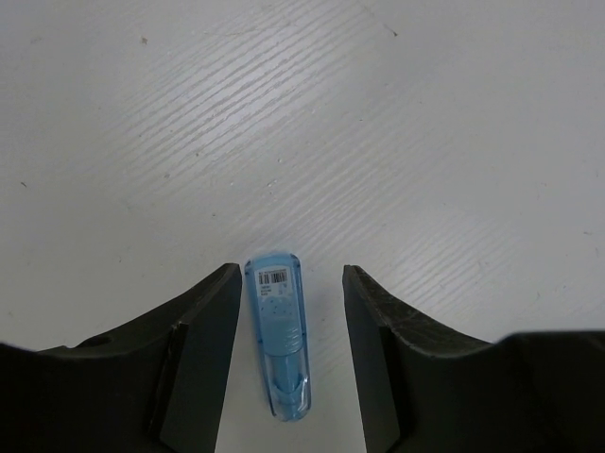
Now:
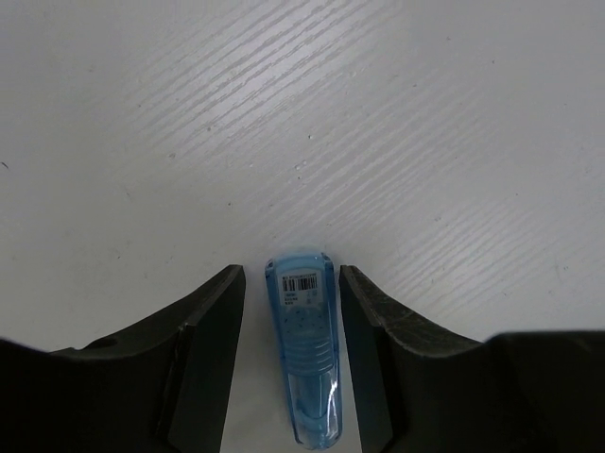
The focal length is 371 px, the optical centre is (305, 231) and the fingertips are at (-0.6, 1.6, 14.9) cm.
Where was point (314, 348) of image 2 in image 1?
[285, 331]
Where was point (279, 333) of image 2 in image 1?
[257, 320]
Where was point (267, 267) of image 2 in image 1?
[246, 265]
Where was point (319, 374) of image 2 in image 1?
[290, 354]
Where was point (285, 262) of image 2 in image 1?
[261, 261]
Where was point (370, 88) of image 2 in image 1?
[326, 122]
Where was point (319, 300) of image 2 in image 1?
[289, 291]
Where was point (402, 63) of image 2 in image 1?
[351, 103]
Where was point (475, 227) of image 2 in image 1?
[414, 232]
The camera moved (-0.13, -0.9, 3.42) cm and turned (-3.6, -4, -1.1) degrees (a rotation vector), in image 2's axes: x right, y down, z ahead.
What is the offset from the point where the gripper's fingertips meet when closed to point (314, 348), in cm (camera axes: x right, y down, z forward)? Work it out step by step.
Same point in image 1: (285, 331)
Lens distortion: small
With the camera's turn undone = (285, 331) rotated by (3.6, 4, 1.1) degrees = (309, 306)
Parallax in y = 306 - 348 = -42 px
Pixels from centre = 306 - 231 = 75 px
Depth = (focal length * move down - pixels from centre * move ahead) / parallax = (371 * (-0.9) - 75 * 3.42) / (-42) = (-333.9 - 256.5) / (-42) = -590.4 / (-42) = 14.1 cm
Right of the camera = (x - centre x) * depth / focal length = (314 - 305) * 14.1 / 371 = 0.3 cm
Down from the camera = (y - centre y) * depth / focal length = (348 - 231) * 14.1 / 371 = 4.4 cm
From the fingertips = (right, down, depth) - fingertips = (0.3, 4.4, 14.1) - (-0.6, 1.6, 14.9) = (0.9, 2.8, -0.8) cm
Between the fingers? maybe
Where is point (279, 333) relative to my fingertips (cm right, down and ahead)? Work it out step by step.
Same point in image 1: (257, 320)
Lens distortion: small
With the camera's turn undone = (257, 320) rotated by (3.6, 4, 1.1) degrees = (282, 295)
Parallax in y = 295 - 333 = -38 px
Pixels from centre = 295 - 231 = 64 px
Depth = (focal length * move down - pixels from centre * move ahead) / parallax = (371 * (-0.9) - 64 * 3.42) / (-38) = (-333.9 - 218.88) / (-38) = -552.78 / (-38) = 14.5 cm
Right of the camera = (x - centre x) * depth / focal length = (279 - 305) * 14.5 / 371 = -1.0 cm
Down from the camera = (y - centre y) * depth / focal length = (333 - 231) * 14.5 / 371 = 4.0 cm
From the fingertips = (right, down, depth) - fingertips = (-1.0, 4.0, 14.5) - (-0.6, 1.6, 14.9) = (-0.4, 2.4, -0.4) cm
Between the fingers? maybe
